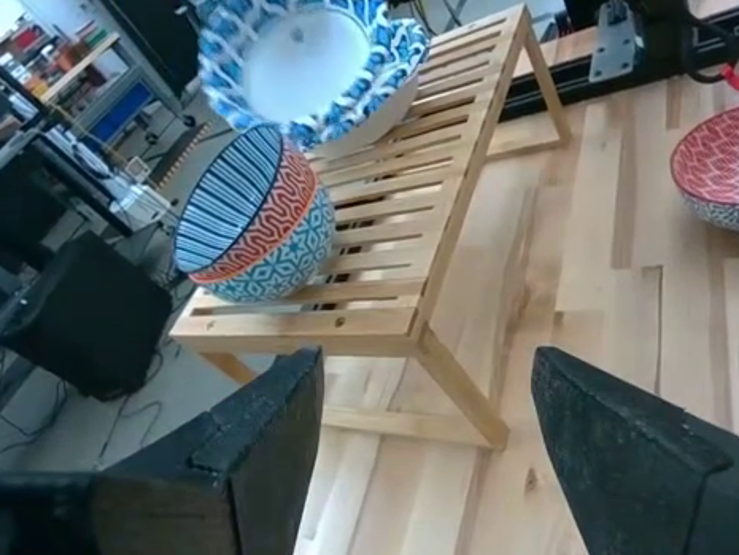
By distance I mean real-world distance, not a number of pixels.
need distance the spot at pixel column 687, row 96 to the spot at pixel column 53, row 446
It comes to 283.3 cm.

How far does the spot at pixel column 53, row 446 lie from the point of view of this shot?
Its depth is about 245.3 cm.

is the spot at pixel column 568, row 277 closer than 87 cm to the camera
yes

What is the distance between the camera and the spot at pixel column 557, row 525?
Depth: 34.1 cm.

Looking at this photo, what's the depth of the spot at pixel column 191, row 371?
The depth is 222.7 cm.

